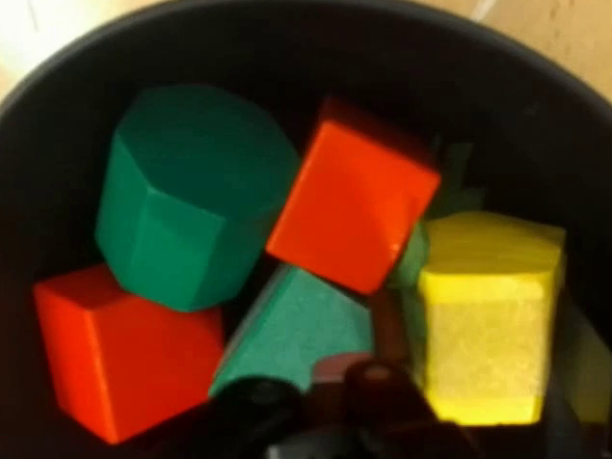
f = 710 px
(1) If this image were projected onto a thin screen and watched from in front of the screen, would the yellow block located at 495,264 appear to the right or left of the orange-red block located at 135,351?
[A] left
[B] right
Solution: B
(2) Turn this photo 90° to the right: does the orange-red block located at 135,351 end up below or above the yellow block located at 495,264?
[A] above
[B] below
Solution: A
